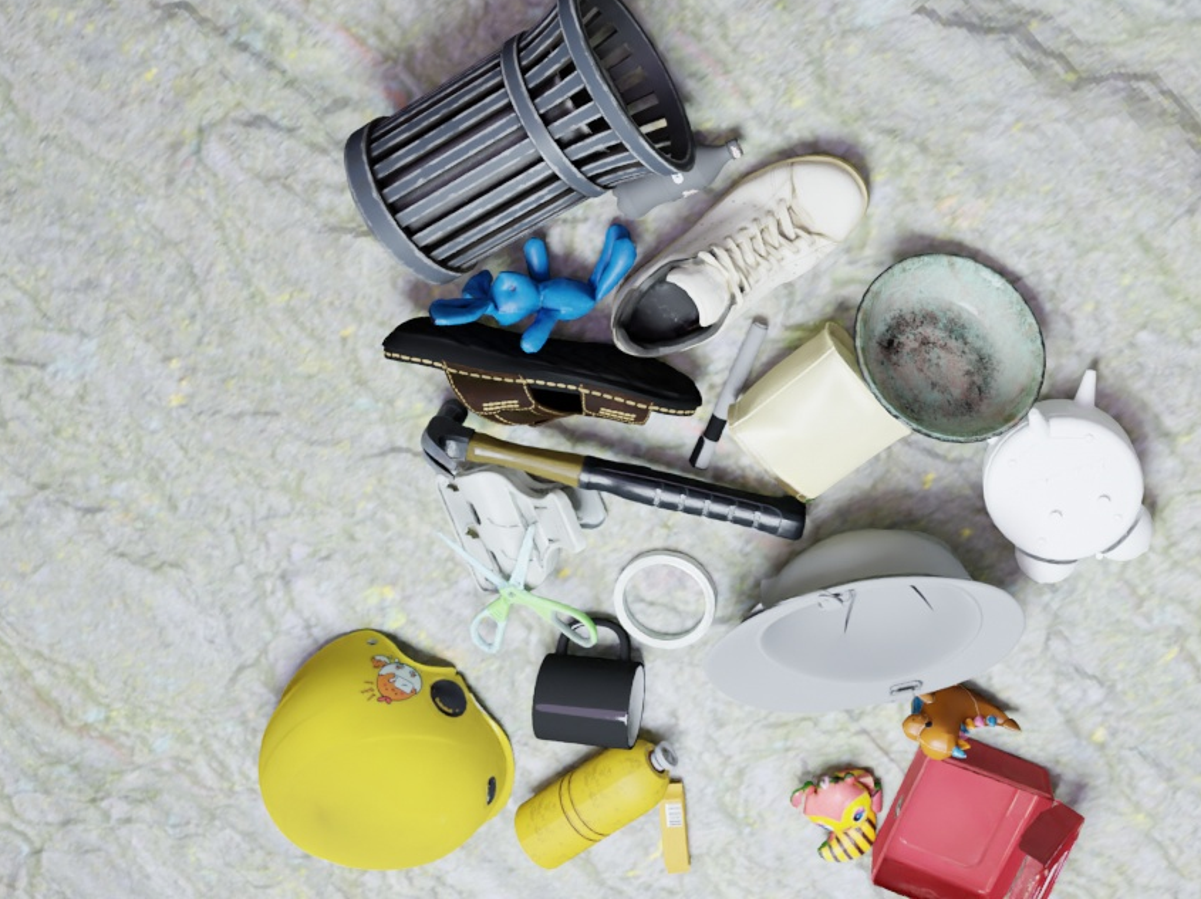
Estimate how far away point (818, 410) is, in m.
1.03
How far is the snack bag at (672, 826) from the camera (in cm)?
124.4
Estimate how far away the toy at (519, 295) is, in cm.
107.2
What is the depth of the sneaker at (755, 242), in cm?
103.1
